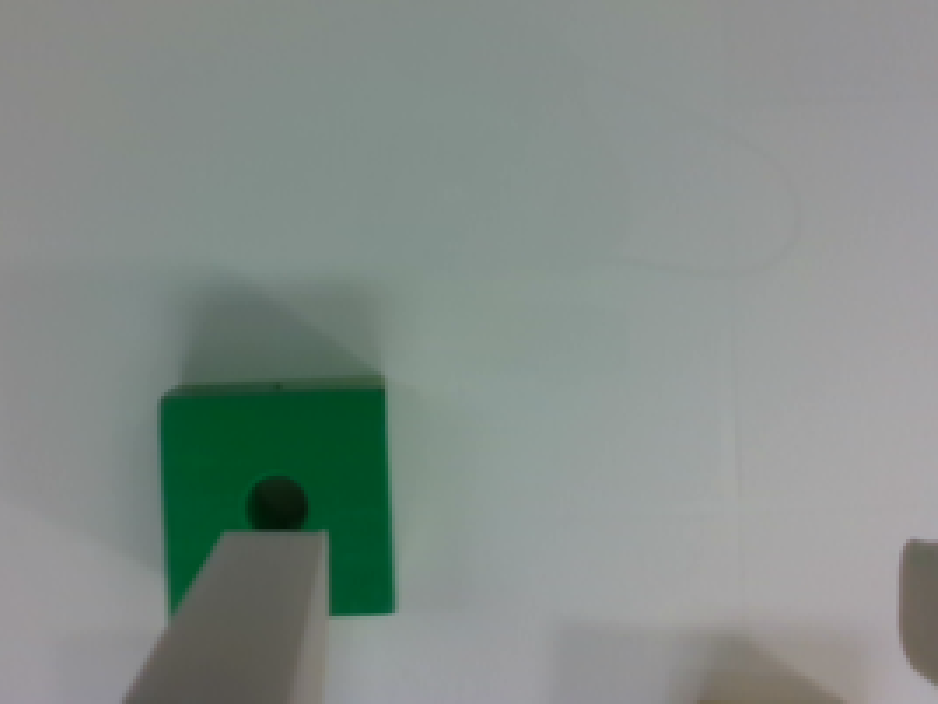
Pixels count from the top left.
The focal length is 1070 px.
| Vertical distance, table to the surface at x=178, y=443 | 2.9 centimetres |
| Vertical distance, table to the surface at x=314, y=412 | 2.8 centimetres |
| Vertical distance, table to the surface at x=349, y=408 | 2.8 centimetres |
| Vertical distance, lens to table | 31.2 centimetres |
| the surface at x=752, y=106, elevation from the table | 0.0 centimetres |
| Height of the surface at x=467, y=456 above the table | 0.0 centimetres |
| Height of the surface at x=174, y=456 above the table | 2.9 centimetres |
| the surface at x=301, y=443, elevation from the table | 2.8 centimetres |
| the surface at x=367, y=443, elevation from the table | 2.8 centimetres |
